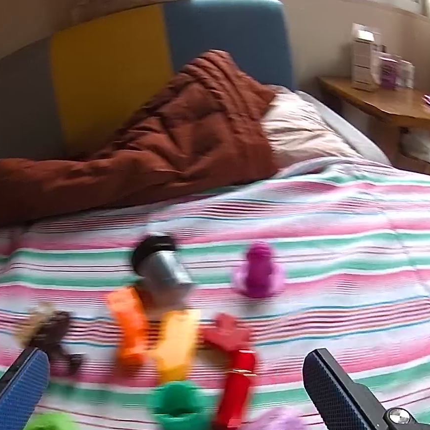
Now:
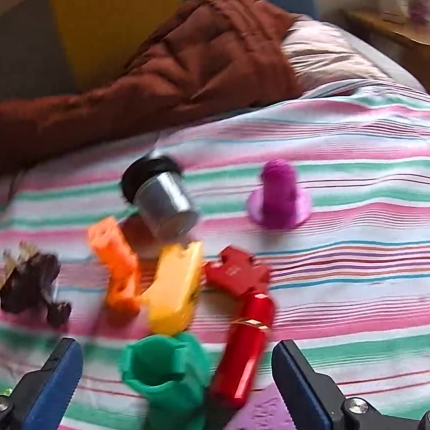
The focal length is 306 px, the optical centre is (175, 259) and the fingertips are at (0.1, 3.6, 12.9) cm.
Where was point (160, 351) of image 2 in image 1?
[181, 393]
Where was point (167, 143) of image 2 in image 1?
[163, 217]
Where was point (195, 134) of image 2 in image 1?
[188, 210]
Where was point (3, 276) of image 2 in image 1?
[25, 330]
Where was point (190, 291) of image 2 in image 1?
[190, 348]
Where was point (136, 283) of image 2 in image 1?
[143, 341]
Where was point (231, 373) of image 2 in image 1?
[227, 410]
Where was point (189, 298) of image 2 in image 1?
[189, 354]
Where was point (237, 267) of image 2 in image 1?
[227, 329]
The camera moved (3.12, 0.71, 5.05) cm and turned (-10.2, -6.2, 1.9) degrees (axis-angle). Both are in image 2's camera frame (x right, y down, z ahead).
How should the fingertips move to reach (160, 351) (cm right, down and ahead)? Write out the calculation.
In image 1: (181, 393)
Lens distortion: large, but it has little effect on this depth
Without the rotation = (181, 393) rotated by (10.2, 6.2, -1.9) degrees = (216, 332)
Shift in x = 216 - 160 = 56 px
Pixels from centre = 216 - 175 = 41 px
Depth = (focal length × move right - pixels from centre × move ahead) / shift = (306 × 3.12 - 41 × 5.05) / 56 = (954.72 - 207.05) / 56 = 747.67 / 56 = 13.4 cm
Right of the camera ≈ -0.7 cm
Down from the camera ≈ 4.2 cm
Offset = (right, down, depth) - fingertips = (-0.7, 4.2, 13.4) - (0.1, 3.6, 12.9) = (-0.8, 0.6, 0.5) cm
Between the fingers? yes
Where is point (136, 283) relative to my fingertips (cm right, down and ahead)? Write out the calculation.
In image 1: (143, 341)
Lens distortion: small
Without the rotation = (143, 341) rotated by (10.2, 6.2, -1.9) degrees = (179, 285)
Shift in x = 179 - 136 = 43 px
Pixels from centre = 179 - 175 = 4 px
Depth = (focal length × move right - pixels from centre × move ahead) / shift = (306 × 3.12 - 4 × 5.05) / 43 = (954.72 - 20.2) / 43 = 934.52 / 43 = 21.7 cm
Right of the camera = (x - centre x) × depth / focal length = (136 - 175) × 21.7 / 306 = -2.8 cm
Down from the camera = (y - centre y) × depth / focal length = (283 - 259) × 21.7 / 306 = 1.7 cm
Offset = (right, down, depth) - fingertips = (-2.8, 1.7, 21.7) - (0.1, 3.6, 12.9) = (-2.9, -1.9, 8.8) cm
Between the fingers? no
